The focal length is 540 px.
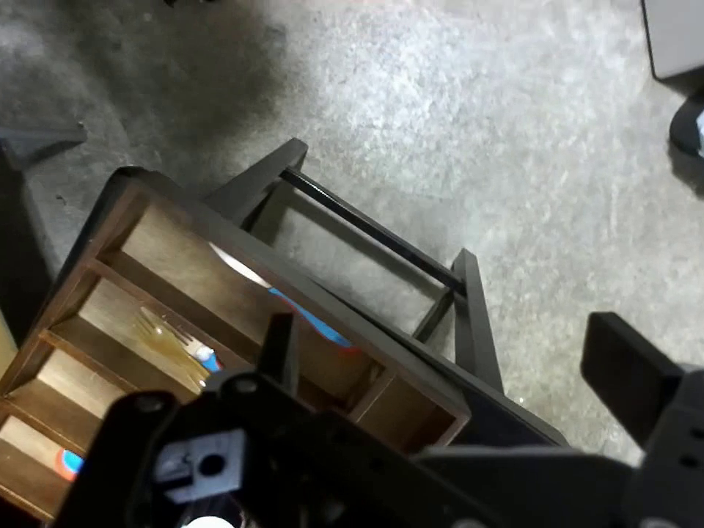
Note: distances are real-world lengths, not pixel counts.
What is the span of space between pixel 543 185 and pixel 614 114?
0.599ft

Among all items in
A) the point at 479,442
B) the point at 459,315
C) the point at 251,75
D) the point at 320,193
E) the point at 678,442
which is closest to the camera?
the point at 678,442

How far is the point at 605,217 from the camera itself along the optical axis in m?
1.073

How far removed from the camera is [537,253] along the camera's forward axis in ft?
3.593

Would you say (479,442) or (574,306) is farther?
(574,306)

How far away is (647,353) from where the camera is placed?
13.0cm

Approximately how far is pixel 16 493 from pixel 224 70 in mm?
848

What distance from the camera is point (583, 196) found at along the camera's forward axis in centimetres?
106.8

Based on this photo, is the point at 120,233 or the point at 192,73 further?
the point at 192,73

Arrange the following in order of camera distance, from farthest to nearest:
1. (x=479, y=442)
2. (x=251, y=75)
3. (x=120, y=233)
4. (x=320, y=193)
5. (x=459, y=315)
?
1. (x=251, y=75)
2. (x=320, y=193)
3. (x=459, y=315)
4. (x=479, y=442)
5. (x=120, y=233)

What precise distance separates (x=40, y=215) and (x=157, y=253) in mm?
882

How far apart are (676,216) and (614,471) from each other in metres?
1.143

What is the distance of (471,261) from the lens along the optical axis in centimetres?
102.1

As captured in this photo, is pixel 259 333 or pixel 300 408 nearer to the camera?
pixel 300 408

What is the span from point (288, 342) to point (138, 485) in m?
0.057

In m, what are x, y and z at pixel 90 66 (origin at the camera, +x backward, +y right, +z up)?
(-1.070, -0.523, 0.395)

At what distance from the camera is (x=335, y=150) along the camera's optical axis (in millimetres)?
1078

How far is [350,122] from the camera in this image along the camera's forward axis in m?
1.066

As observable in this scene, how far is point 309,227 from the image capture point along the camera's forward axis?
111.3 centimetres

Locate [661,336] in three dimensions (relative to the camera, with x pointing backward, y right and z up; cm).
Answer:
(-111.5, 63.2, -15.0)

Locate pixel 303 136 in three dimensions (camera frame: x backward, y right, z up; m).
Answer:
(-1.076, -0.098, 0.254)

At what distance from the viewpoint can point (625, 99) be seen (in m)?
1.031

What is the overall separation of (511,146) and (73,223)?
0.917m
